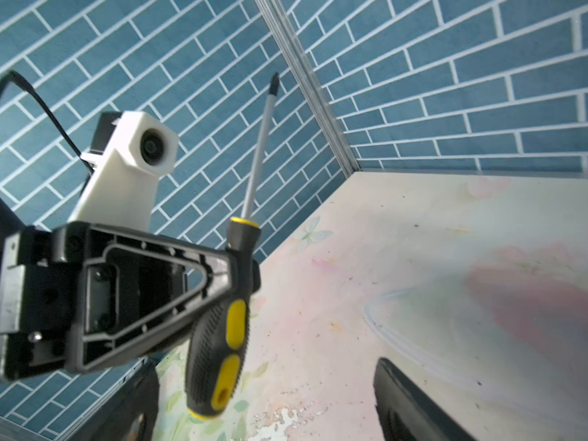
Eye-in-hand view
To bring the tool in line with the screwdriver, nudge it left.
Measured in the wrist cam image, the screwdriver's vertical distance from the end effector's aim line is 0.3cm up.
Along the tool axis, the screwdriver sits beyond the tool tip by 1.6cm.
